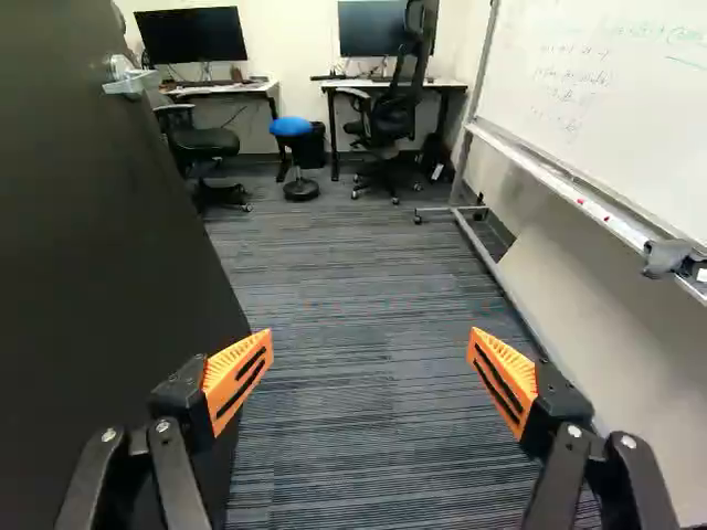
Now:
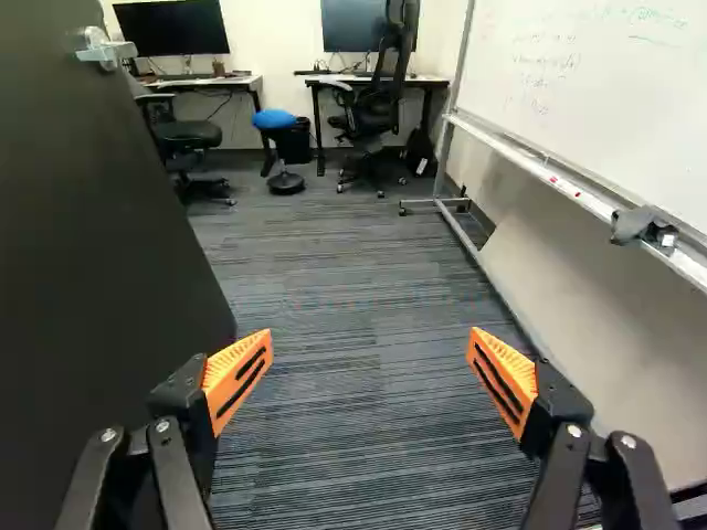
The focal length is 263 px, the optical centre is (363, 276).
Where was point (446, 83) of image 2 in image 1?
[465, 88]
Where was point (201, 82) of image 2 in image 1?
[219, 89]
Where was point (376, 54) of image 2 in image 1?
[393, 59]
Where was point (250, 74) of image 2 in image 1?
[267, 80]
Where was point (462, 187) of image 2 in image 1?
[479, 194]
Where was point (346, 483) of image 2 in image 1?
[356, 504]
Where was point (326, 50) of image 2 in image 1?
[342, 54]
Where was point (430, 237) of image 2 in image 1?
[446, 247]
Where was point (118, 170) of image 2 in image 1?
[141, 198]
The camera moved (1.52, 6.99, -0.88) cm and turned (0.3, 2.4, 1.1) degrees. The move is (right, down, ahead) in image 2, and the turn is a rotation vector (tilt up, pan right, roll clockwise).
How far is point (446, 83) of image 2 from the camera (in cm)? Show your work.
Same point in image 1: (465, 88)
Lens distortion: small
Without the rotation = (465, 88) rotated by (-0.3, -2.4, -1.1) degrees = (449, 91)
Shift in y = 91 − 83 = 8 px, too small to triangulate
Estimated depth ≈ 227.8 cm
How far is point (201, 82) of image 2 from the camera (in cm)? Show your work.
Same point in image 1: (219, 89)
Lens distortion: small
Without the rotation = (219, 89) rotated by (-0.3, -2.4, -1.1) degrees = (201, 89)
Shift in y = 89 − 82 = 7 px, too small to triangulate
Estimated depth ≈ 206.0 cm
